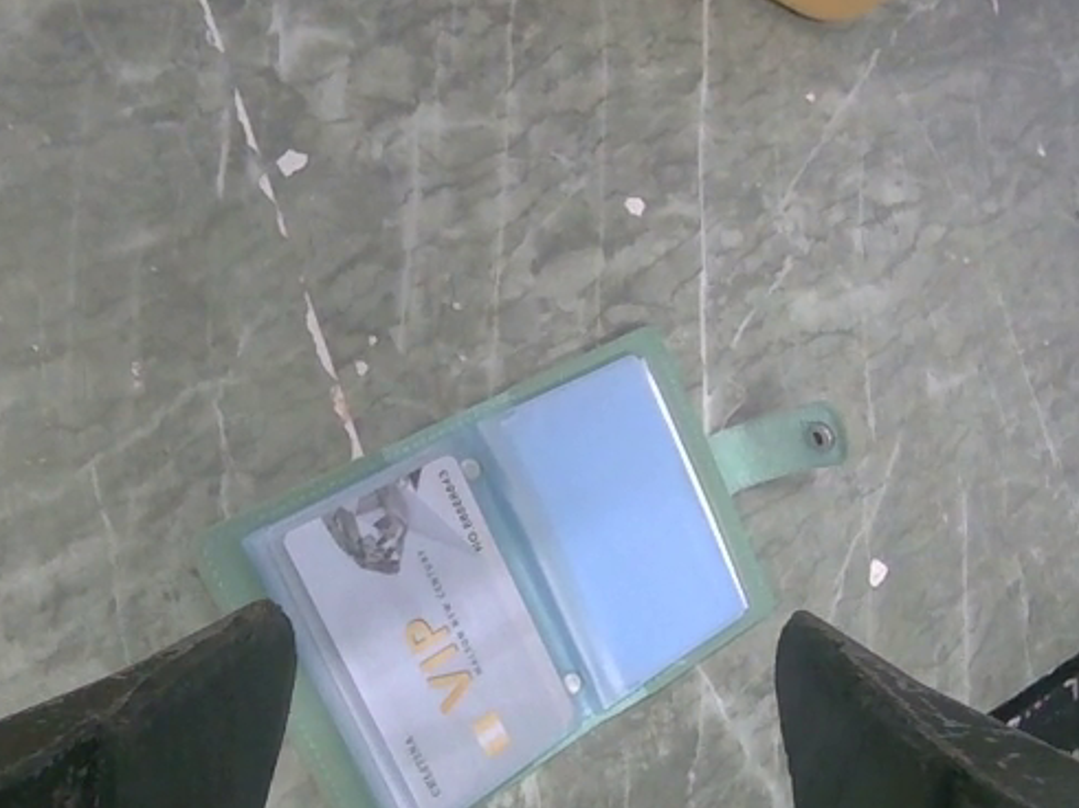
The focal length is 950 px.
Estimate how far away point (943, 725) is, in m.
0.096
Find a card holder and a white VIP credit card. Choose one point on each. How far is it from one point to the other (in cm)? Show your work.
Card holder: pixel (513, 569), depth ≈ 27.6 cm
White VIP credit card: pixel (460, 701), depth ≈ 26.2 cm
Difference across the image ≈ 3.8 cm
Depth difference = 27.6 - 26.2 = 1.4 cm
Straight-line distance = √(difference across the image² + depth difference²) = √(3.8² + 1.4²) = 4.0 cm
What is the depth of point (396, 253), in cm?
27.8
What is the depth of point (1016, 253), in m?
0.406
